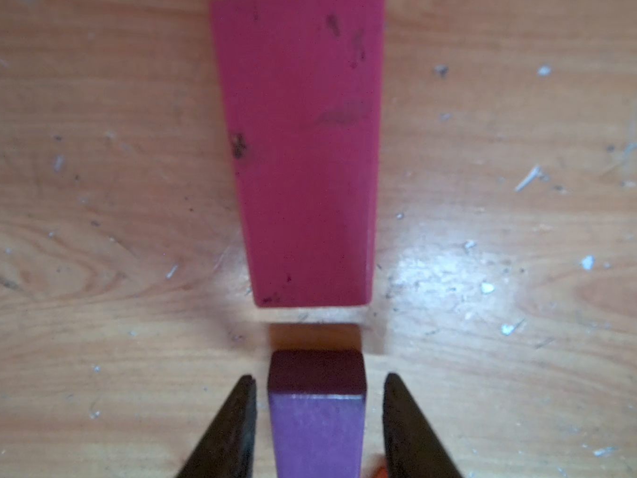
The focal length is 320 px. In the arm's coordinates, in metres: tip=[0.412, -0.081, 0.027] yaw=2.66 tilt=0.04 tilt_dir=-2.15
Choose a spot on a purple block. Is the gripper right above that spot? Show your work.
Purple block: pixel (316, 438)
Spot straight below the gripper: (319, 390)
Error right in the picture: about -0.001 m
Error up in the picture: about -0.011 m
Picture right, in the arm's axes = (cos(yaw), sin(yaw)) = (cos(2.66), sin(2.66)) = (-0.886, 0.463)
Picture up, in the arm's axes = (-sin(yaw), cos(yaw)) = (-0.463, -0.886)
Move = error right * picture right + error up * picture up = -0.001 * (-0.886, 0.463) + (-0.011) * (-0.463, -0.886) = (0.006, 0.009) m
Goal = tip + move = (0.412, -0.081) + (0.006, 0.009) = (0.418, -0.072) m
Length of the move = sqrt(0.006^2 + 0.009^2) = 0.011 m
Lined up (within 0.02 m)? 0.011 < 0.02, so yes
